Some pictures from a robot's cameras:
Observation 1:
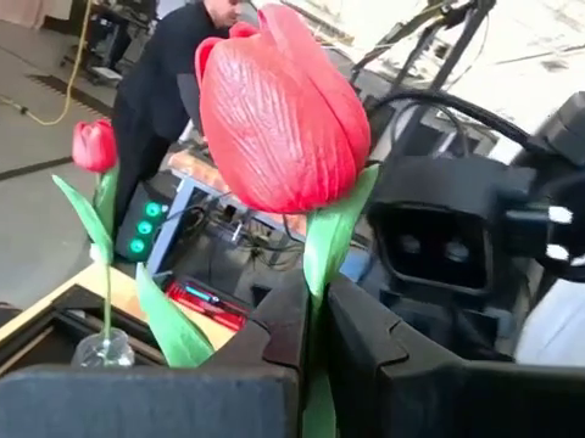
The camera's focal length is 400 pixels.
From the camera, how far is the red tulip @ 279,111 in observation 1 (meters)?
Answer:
0.09
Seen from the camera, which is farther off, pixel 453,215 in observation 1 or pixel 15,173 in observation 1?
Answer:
pixel 15,173 in observation 1
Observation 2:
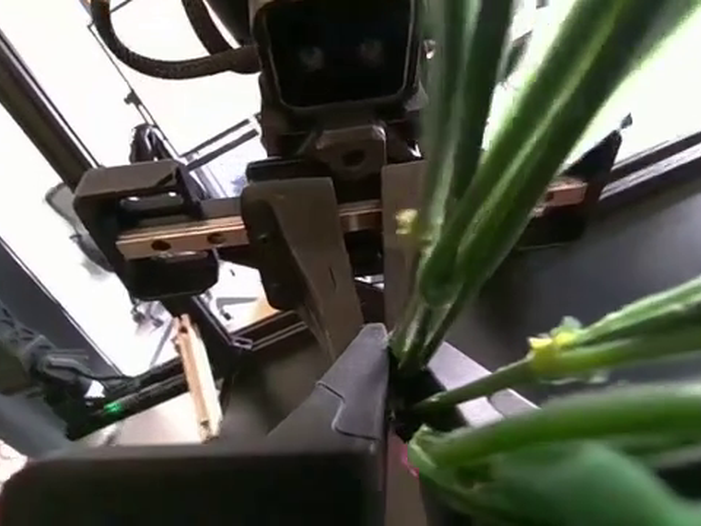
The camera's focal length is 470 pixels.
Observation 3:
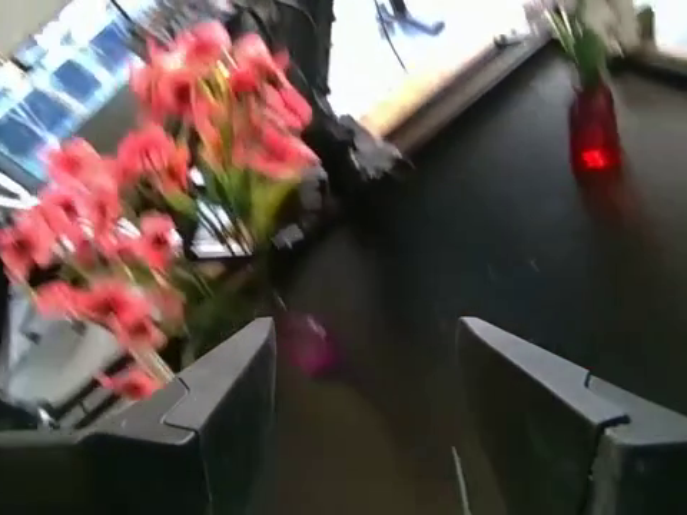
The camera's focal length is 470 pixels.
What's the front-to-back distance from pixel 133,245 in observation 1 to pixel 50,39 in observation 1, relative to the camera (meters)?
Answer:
3.40
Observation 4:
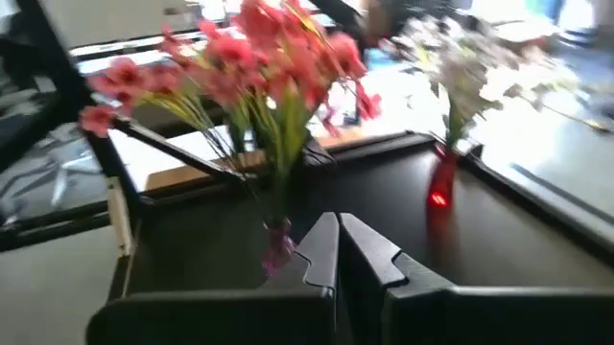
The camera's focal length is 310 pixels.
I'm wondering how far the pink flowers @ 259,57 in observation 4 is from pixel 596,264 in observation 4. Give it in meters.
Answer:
0.57
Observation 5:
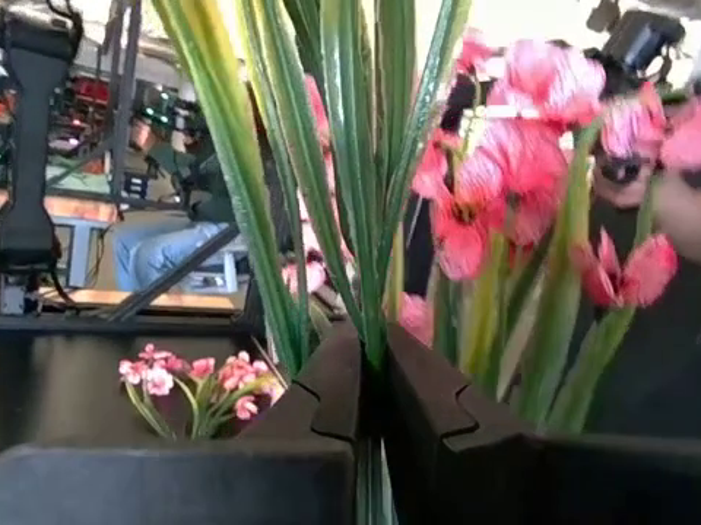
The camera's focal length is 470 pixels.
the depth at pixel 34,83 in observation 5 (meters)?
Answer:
0.57
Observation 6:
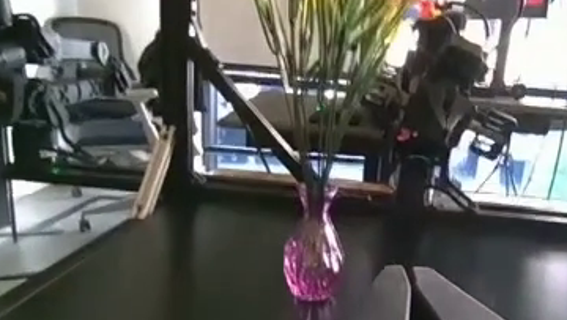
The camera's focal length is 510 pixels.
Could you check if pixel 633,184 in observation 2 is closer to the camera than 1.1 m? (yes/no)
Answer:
yes
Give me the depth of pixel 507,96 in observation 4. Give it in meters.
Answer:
0.49
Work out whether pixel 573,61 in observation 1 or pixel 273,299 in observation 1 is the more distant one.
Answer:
pixel 573,61 in observation 1
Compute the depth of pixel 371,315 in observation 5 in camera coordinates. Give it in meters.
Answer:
0.09
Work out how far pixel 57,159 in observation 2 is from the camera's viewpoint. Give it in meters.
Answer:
0.50
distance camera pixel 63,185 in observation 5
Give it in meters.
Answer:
1.74
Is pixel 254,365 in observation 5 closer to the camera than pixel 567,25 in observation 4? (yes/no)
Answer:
yes
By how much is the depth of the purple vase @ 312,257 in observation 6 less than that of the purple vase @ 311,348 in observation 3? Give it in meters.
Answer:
0.09
